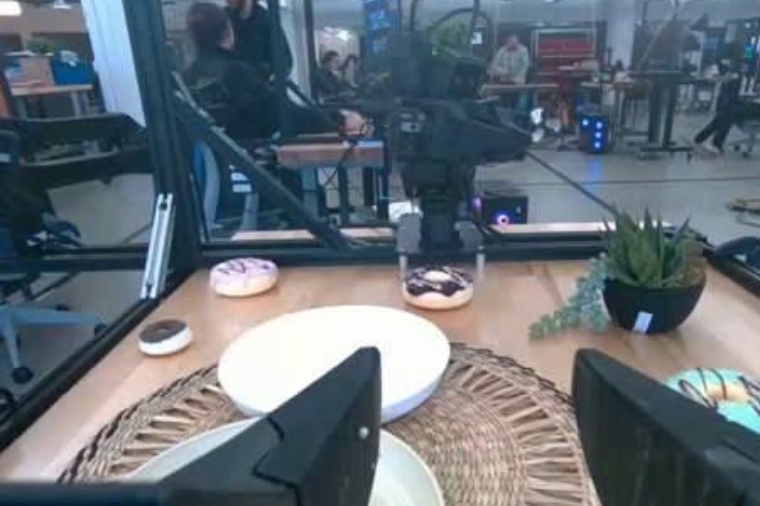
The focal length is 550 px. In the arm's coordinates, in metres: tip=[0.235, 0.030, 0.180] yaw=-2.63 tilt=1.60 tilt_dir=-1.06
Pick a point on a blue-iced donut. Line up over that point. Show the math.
Blue-iced donut: pixel (750, 403)
Going straight down, the gripper lands: below the image
Gap right in the image ~ 0.223 m
Gap up in the image ~ 0.245 m
Image right, in the arm's axes = (cos(yaw), sin(yaw)) = (cos(-2.63), sin(-2.63)) = (-0.872, -0.490)
Image up, in the arm's axes = (-sin(yaw), cos(yaw)) = (0.490, -0.872)
Move = gap right * image right + gap up * image up = 0.223 * (-0.872, -0.490) + 0.245 * (0.490, -0.872) = (-0.074, -0.323) m
New position = tip + move = (0.235, 0.030) + (-0.074, -0.323) = (0.161, -0.293) m
Length of the move = sqrt((-0.074)**2 + (-0.323)**2) = 0.331 m
Lined up to begin with (within 0.02 m)? 0.331 >= 0.02, so no
